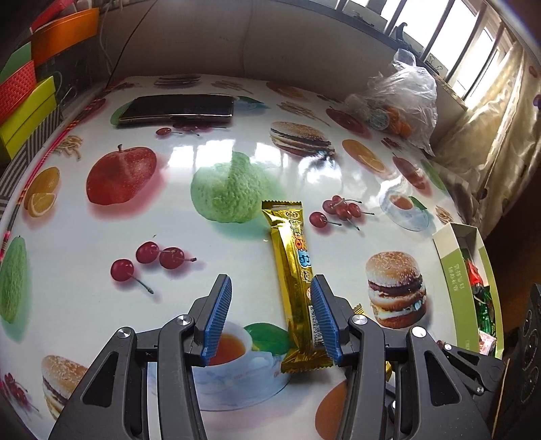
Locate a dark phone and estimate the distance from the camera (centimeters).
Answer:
(176, 108), 22.6 centimeters

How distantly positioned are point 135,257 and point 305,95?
409 mm

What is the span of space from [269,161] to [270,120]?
9.3cm

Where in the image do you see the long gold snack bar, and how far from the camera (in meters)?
(294, 278), 0.134 meters

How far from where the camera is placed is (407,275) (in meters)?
0.185

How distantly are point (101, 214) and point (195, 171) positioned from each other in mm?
100

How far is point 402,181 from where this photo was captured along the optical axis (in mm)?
282

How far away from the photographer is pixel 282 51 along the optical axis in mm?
332

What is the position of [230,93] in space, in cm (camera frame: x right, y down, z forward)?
(-6.5, -22.4, 29.4)

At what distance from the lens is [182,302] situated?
12.6 cm

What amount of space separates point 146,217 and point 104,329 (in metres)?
0.097

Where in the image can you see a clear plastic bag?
[402,98]

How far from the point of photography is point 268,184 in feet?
0.655

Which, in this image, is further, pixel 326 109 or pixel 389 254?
pixel 326 109

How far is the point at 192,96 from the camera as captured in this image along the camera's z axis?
24.9cm

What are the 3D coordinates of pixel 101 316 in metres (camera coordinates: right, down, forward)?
(-0.119, 0.063, 0.101)

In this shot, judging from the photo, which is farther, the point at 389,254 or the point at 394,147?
the point at 394,147

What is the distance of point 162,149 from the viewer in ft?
0.631

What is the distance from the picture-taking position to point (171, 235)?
149 mm
